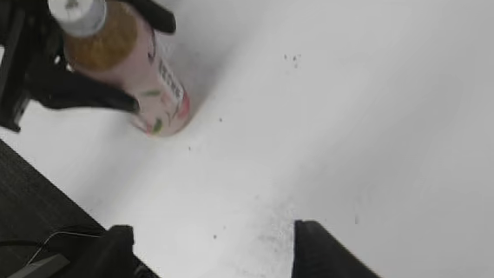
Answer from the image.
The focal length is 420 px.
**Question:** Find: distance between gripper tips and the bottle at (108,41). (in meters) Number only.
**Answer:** 0.187

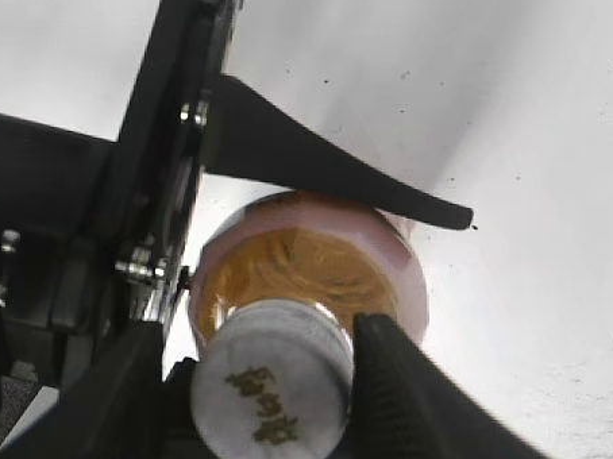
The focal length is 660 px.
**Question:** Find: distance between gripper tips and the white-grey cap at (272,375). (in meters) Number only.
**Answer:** 0.007

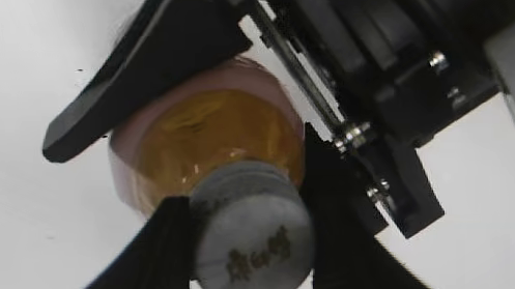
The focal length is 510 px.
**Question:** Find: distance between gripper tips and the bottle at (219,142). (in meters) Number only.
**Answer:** 0.027

